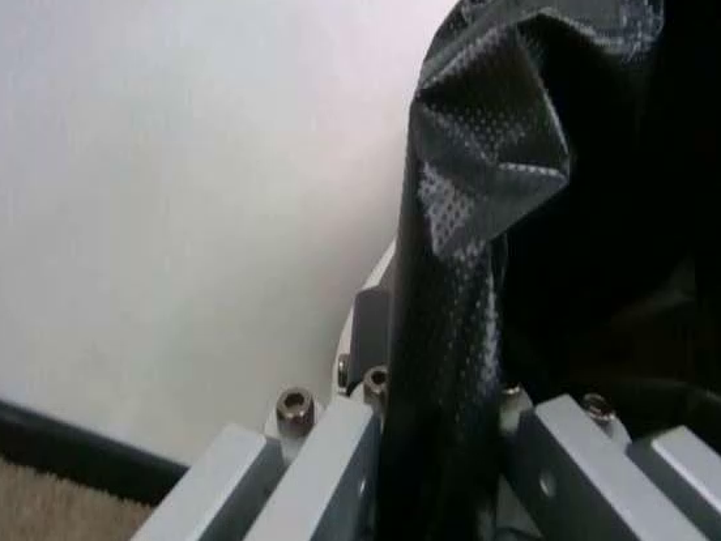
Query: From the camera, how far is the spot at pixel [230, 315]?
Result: About 38.5 cm.
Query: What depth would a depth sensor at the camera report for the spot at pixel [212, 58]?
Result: Depth: 29.9 cm.
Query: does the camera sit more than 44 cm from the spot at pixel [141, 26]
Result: No.
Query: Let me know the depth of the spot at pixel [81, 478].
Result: I'd say 42.5 cm.
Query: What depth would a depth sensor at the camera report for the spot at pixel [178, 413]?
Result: It's 42.2 cm away.
